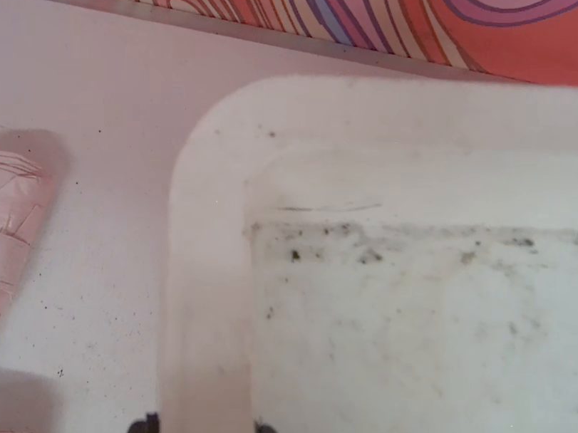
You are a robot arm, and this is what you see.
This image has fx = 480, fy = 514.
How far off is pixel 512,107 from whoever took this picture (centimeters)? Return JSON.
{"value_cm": 11}
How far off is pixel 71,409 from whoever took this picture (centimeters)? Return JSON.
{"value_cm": 30}
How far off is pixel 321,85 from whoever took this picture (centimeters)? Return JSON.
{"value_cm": 10}
